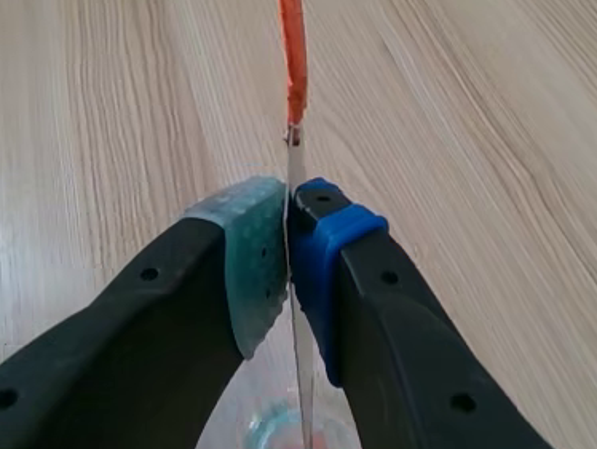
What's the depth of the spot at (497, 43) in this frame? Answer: Around 43.6 centimetres.
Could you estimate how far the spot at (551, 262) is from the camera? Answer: Around 34.3 centimetres.
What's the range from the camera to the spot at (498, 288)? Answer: Around 33.9 centimetres.
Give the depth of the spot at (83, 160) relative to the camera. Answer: Around 41.4 centimetres.
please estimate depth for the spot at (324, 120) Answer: Around 41.3 centimetres.
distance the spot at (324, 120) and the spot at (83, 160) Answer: Around 15.9 centimetres.
